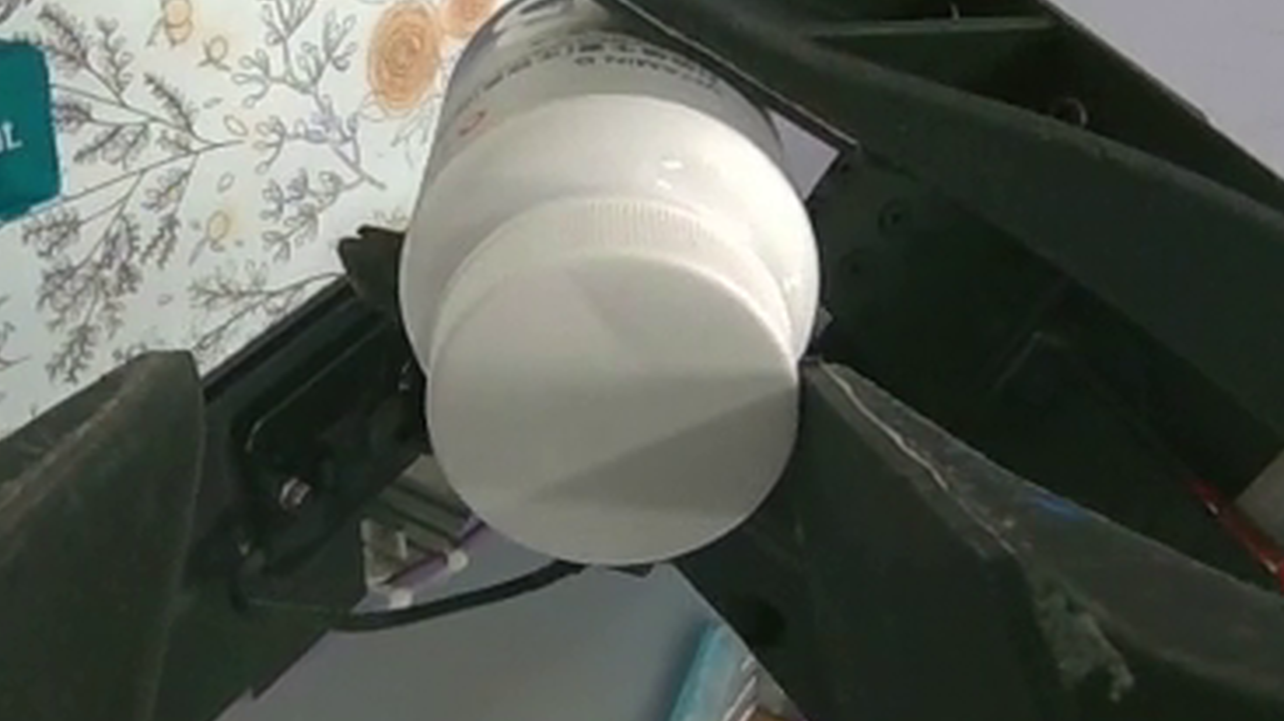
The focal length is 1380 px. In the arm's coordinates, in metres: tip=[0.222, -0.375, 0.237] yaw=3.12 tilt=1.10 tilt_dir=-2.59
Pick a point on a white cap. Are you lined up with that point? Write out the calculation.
White cap: at (614, 320)
Where the gripper would land if it went straight down: (491, 392)
Error right in the image ≈ 0.001 m
Error up in the image ≈ 0.012 m
Image right, in the arm's axes = (cos(yaw), sin(yaw)) = (cos(3.12), sin(3.12)) = (-1.000, 0.022)
Image up, in the arm's axes = (-sin(yaw), cos(yaw)) = (-0.022, -1.000)
Move = error right × image right + error up × image up = 0.001 × (-1.000, 0.022) + 0.012 × (-0.022, -1.000) = (-0.001, -0.012) m
Target = tip + move = (0.222, -0.375) + (-0.001, -0.012) = (0.221, -0.387) m
Distance to move = √((-0.001)² + (-0.012)²) = 0.012 m
Lined up (within 0.02 m)? 0.012 < 0.02, so yes
